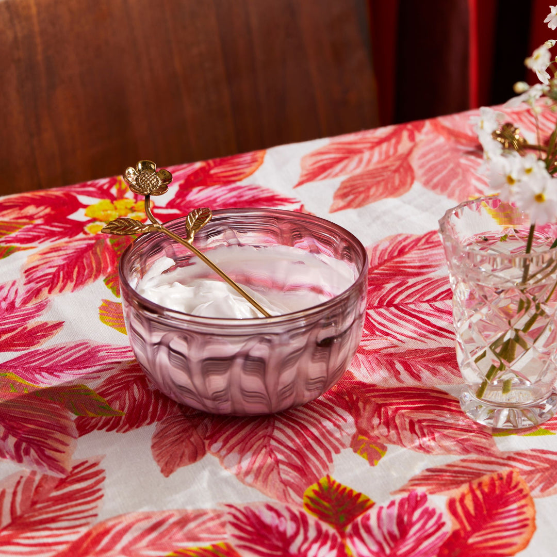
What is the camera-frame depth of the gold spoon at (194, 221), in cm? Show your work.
Opposite edges: (102, 228), (272, 316)
True span across the view ≈ 9.8 cm
Span in pixels = √((272 − 102)² + (316 − 228)²) = 191 px
Focal length ≈ 1570 px
Depth = focal length × true span / span in pixels = 1570 × 9.8 / 191 = 80.6 cm
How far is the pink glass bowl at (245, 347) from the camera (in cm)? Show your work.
Opposite edges: (121, 307), (365, 307)
True span across the view ≈ 11.7 cm
Span in pixels = 365 − 121 = 244 px
Depth = focal length × true span / span in pixels = 1570 × 11.7 / 244 = 75.3 cm
